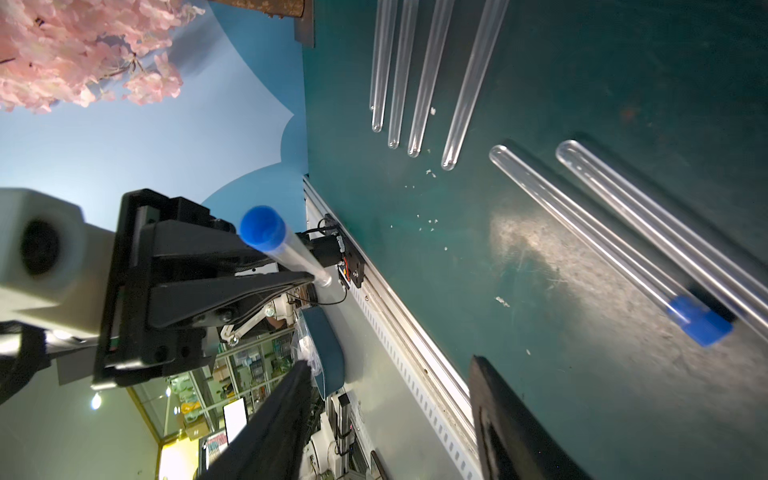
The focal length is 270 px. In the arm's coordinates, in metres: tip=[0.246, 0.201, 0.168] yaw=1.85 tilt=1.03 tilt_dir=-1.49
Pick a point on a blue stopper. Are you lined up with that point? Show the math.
Blue stopper: pixel (700, 322)
Spot straight below the gripper: (600, 268)
Error right in the image ≈ 0.048 m
Error up in the image ≈ -0.007 m
Image right, in the arm's axes = (cos(yaw), sin(yaw)) = (cos(1.85), sin(1.85)) = (-0.276, 0.961)
Image up, in the arm's axes = (-sin(yaw), cos(yaw)) = (-0.961, -0.276)
Move = error right × image right + error up × image up = 0.048 × (-0.276, 0.961) + (-0.007) × (-0.961, -0.276) = (-0.007, 0.048) m
Goal = tip + move = (0.246, 0.201) + (-0.007, 0.048) = (0.239, 0.249) m
Distance to move = √((-0.007)² + 0.048²) = 0.049 m
Lined up (within 0.02 m)? 0.049 ≥ 0.02, so no
